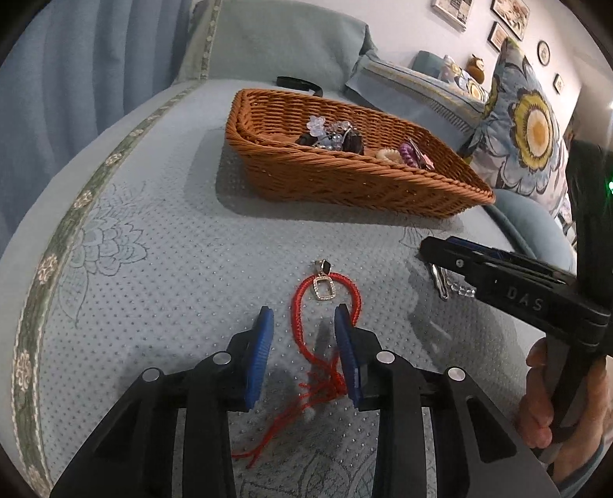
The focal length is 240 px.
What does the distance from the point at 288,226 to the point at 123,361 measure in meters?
0.146

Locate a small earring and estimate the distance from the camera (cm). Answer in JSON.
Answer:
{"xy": [324, 287], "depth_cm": 15.2}

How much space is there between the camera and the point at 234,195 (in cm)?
19.5

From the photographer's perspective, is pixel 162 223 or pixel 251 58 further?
pixel 251 58

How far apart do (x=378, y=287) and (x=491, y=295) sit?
81mm

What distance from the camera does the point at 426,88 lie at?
53.4 cm

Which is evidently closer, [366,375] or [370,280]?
[366,375]

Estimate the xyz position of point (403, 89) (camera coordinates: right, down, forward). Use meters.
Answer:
(0.322, -0.531, 0.615)

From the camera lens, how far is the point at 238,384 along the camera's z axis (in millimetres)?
64

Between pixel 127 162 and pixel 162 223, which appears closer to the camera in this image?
pixel 162 223

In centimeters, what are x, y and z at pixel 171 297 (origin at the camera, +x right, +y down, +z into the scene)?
(-7.9, 2.8, 12.2)

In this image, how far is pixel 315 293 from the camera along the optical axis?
0.482 ft

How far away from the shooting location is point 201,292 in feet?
0.426

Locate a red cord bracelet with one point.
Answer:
(329,331)

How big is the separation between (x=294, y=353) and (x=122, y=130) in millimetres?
433

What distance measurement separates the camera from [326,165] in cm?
14.8

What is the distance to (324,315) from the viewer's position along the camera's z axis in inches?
5.42

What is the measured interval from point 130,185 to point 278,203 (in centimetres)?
15.1

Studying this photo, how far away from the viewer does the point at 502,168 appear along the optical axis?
0.346m
